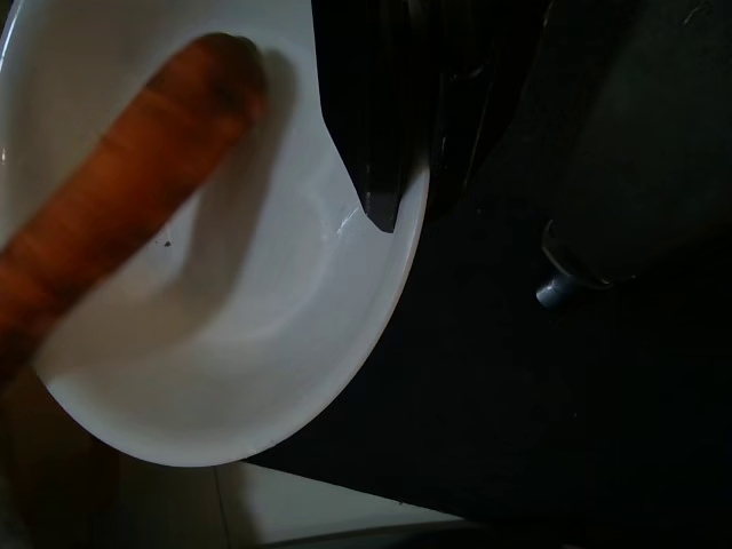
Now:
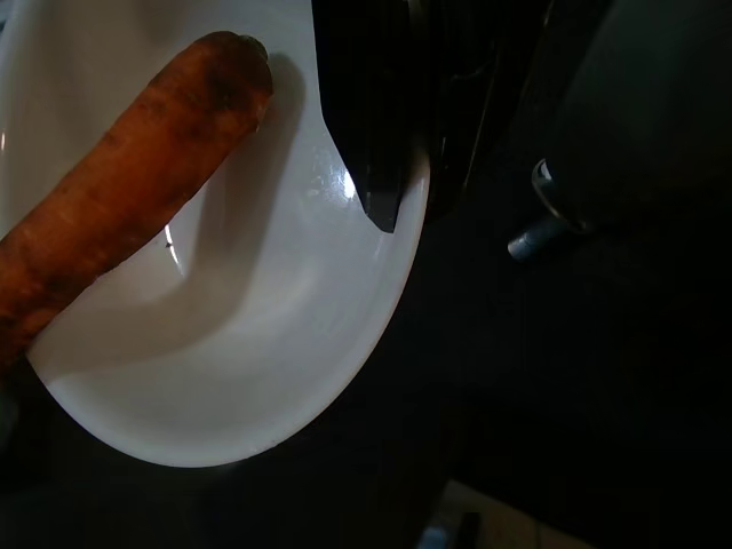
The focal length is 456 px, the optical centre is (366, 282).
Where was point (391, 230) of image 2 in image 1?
on the gripper
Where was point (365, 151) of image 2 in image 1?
on the gripper
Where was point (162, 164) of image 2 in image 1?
moved
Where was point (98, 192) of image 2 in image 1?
moved
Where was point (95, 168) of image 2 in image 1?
moved
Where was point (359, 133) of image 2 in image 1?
on the gripper
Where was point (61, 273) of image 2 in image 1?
moved
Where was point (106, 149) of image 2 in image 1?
moved
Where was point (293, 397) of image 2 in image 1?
on the gripper
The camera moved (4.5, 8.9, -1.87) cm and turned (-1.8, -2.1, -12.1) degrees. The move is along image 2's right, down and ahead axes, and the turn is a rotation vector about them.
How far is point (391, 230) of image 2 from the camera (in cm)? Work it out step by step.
Same point in image 1: it moves with the camera, so can't triangulate
Depth ≈ 8.7 cm
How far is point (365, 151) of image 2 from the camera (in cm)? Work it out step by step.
Same point in image 1: it moves with the camera, so can't triangulate
Depth ≈ 7.2 cm
